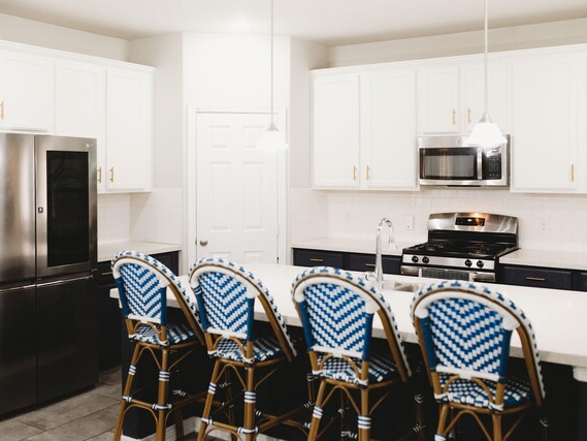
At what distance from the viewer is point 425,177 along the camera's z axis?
17.5 ft

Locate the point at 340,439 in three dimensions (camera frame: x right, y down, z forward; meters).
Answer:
(0.22, 1.01, 3.13)

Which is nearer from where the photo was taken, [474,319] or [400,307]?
[474,319]

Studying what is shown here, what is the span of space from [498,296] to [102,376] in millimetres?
3510

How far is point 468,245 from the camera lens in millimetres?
5243

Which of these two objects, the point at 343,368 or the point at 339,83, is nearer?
the point at 343,368

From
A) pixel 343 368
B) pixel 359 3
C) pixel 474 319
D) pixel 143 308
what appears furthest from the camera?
pixel 359 3

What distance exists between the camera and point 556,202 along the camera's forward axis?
5119mm

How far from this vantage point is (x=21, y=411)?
4.18 meters

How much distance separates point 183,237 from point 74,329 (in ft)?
4.36

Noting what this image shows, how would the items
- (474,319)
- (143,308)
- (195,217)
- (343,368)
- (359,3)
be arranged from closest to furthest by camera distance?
1. (474,319)
2. (343,368)
3. (143,308)
4. (359,3)
5. (195,217)

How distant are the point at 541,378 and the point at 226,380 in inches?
63.1

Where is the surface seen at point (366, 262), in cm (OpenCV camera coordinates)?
(57, 33, 530)

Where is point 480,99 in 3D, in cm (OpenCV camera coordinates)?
(140, -91, 508)

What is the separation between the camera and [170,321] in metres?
3.54

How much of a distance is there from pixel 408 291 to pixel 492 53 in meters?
2.37

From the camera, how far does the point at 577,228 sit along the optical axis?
5.05 metres

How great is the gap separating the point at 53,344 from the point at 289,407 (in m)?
1.79

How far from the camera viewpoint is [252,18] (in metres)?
5.02

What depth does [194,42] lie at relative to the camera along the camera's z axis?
5456 mm

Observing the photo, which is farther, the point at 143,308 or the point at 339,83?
the point at 339,83

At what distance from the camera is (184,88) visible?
5.44 m

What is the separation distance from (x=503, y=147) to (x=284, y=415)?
288 centimetres
